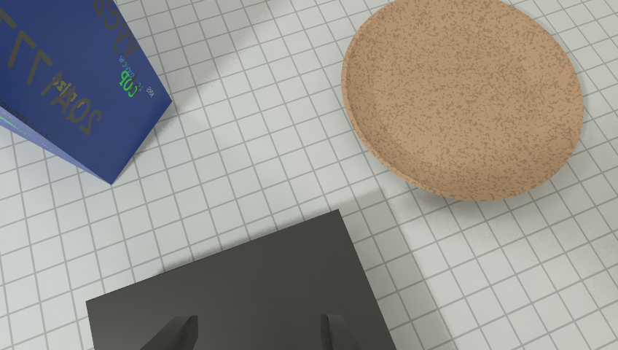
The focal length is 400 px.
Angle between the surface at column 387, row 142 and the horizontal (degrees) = 25
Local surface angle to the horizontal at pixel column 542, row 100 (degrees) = 24
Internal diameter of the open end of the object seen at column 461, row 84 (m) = 0.163
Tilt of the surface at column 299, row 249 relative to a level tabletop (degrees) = 0
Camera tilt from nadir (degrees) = 20
